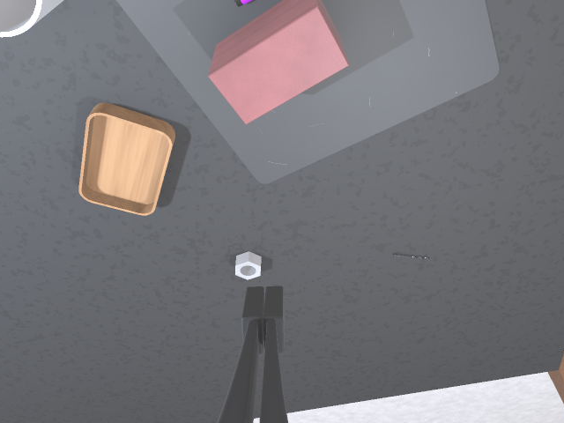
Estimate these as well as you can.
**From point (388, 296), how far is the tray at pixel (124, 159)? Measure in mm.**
404

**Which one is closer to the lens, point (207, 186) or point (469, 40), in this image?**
point (469, 40)

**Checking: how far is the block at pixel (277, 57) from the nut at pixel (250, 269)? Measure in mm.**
314

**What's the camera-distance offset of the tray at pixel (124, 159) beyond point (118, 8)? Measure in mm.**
95

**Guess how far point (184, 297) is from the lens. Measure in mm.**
601

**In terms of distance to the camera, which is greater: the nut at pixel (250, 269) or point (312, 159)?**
nut at pixel (250, 269)

